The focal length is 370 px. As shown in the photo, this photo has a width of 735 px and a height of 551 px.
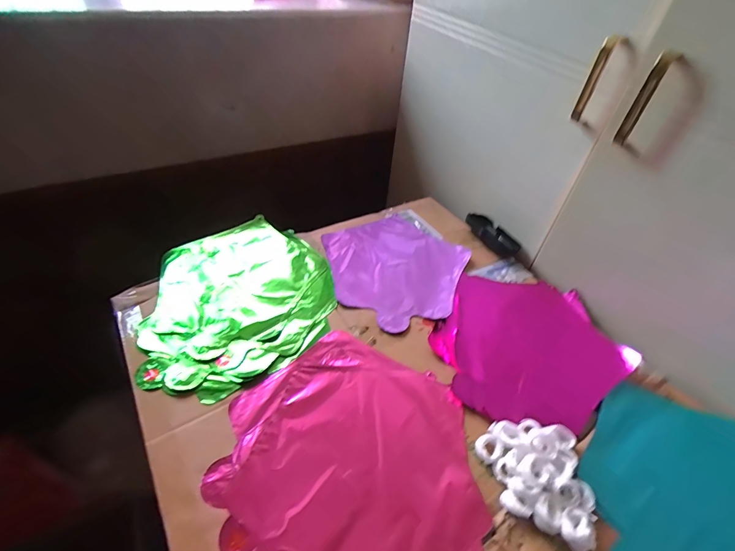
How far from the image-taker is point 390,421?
1.327 feet

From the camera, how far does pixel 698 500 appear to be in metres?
0.386

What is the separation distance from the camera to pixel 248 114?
0.939 metres

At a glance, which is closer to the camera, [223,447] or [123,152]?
[223,447]

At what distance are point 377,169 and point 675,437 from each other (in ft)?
3.476

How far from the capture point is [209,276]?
56.7cm

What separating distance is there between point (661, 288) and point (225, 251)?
0.701 meters

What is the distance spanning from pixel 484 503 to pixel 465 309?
0.828 ft

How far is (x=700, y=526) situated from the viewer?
36.9 centimetres

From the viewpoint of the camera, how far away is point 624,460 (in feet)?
1.330

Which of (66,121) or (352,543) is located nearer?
(352,543)

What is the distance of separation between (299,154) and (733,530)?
3.481 feet

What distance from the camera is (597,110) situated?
1.594 ft

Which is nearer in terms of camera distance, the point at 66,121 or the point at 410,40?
the point at 66,121

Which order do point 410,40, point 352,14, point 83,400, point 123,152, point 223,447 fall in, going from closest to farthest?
point 223,447 → point 123,152 → point 410,40 → point 352,14 → point 83,400

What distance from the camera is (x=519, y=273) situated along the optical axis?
2.045ft

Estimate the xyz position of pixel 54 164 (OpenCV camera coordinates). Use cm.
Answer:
(-54.3, -19.2, 64.2)

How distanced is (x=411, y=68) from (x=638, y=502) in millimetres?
865

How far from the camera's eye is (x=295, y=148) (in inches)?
40.42

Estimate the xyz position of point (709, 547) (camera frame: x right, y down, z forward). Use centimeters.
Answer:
(33.0, 26.3, 35.7)

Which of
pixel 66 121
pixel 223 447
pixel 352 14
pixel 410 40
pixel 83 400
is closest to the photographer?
pixel 223 447

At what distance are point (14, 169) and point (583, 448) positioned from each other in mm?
951

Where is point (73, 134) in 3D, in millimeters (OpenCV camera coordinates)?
(-448, -215, 565)
